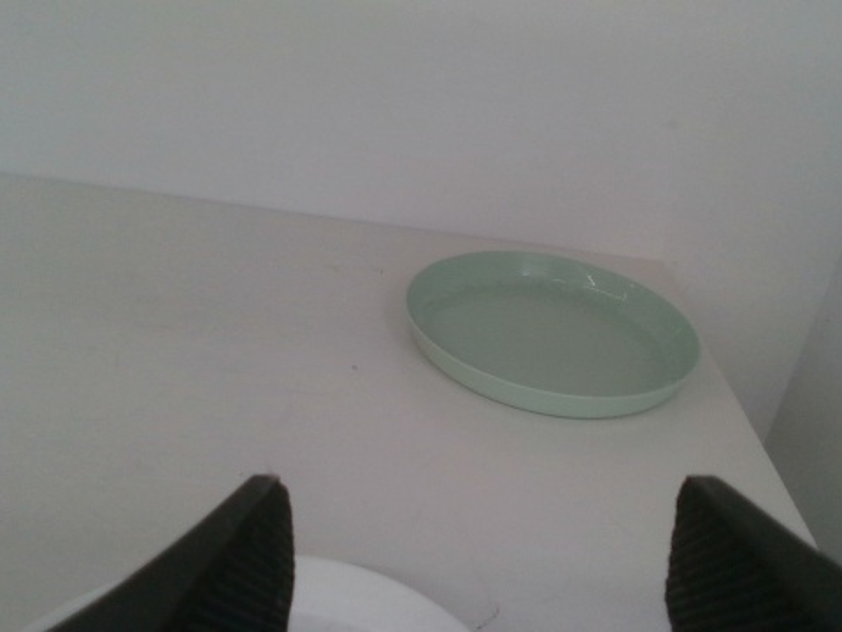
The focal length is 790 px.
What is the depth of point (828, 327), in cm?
65.9
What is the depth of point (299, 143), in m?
0.62
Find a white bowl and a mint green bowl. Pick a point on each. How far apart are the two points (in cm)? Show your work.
White bowl: at (344, 596), depth ≈ 29.7 cm
Mint green bowl: at (553, 330), depth ≈ 53.1 cm
Difference across the image ≈ 14.4 cm
Depth difference = 53.1 − 29.7 = 23.4 cm
Total distance = √(difference across the image² + depth difference²) = √(14.4² + 23.4²) = 27.5 cm
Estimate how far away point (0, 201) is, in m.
0.57
